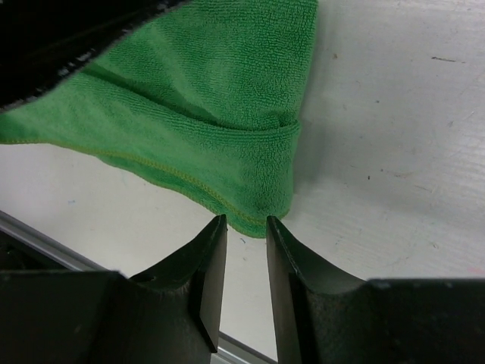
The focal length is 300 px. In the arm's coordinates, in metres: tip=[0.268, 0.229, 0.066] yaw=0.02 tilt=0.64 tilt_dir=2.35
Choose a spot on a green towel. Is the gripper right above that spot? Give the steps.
Green towel: pixel (189, 106)
Going straight down, the gripper lands at: (263, 204)
Offset right in the image ≈ -0.047 m
Offset up in the image ≈ 0.051 m
Image right, in the arm's axes = (cos(yaw), sin(yaw)) = (cos(0.02), sin(0.02)) = (1.000, 0.020)
Image up, in the arm's axes = (-sin(yaw), cos(yaw)) = (-0.020, 1.000)
Move = offset right × image right + offset up × image up = -0.047 × (1.000, 0.020) + 0.051 × (-0.020, 1.000) = (-0.048, 0.050) m
Target = tip + move = (0.268, 0.229) + (-0.048, 0.050) = (0.220, 0.279) m
Length of the move = √((-0.048)² + 0.050²) = 0.069 m
Lined up (within 0.02 m)? 0.069 ≥ 0.02, so no
